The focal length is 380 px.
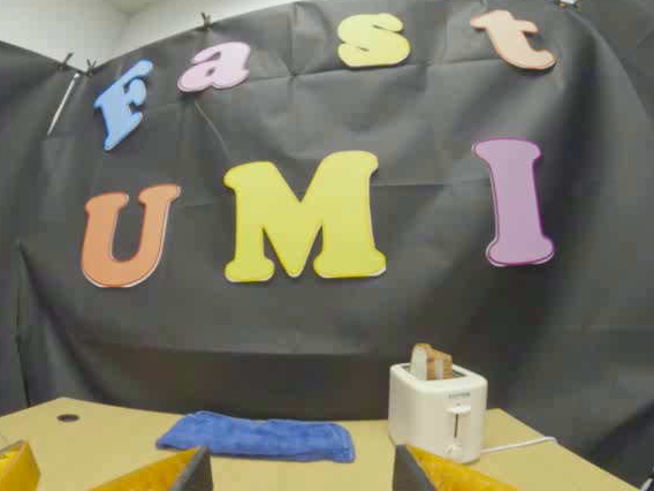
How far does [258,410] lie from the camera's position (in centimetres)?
72.0

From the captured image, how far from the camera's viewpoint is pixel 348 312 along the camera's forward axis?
734 millimetres

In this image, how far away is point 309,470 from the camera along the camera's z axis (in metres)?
0.482

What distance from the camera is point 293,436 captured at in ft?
1.928

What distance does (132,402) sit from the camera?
0.744 m

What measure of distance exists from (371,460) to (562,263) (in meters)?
0.579

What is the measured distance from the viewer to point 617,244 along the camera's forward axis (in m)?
0.624

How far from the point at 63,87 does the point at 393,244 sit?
1.497 m

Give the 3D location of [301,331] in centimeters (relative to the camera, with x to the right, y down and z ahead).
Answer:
(-5.3, 20.2, 73.9)

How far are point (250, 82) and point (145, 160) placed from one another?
0.391 metres

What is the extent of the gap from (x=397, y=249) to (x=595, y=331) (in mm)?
492

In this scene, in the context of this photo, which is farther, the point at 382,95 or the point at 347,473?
the point at 382,95

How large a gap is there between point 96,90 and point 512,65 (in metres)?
1.410

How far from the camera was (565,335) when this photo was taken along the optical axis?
63.6 centimetres

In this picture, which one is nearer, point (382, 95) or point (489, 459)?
point (489, 459)

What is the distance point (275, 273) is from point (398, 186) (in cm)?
34.1

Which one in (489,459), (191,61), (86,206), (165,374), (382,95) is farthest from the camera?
(191,61)

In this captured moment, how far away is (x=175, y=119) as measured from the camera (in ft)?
3.148

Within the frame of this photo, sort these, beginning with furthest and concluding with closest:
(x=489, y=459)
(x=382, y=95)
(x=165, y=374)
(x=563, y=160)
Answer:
1. (x=382, y=95)
2. (x=165, y=374)
3. (x=563, y=160)
4. (x=489, y=459)

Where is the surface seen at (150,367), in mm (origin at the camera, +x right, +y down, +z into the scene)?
(-422, 319, 752)

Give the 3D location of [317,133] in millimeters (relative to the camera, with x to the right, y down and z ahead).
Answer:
(-21, -311, 853)

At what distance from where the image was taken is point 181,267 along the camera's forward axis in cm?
81.3

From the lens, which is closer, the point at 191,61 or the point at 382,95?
the point at 382,95
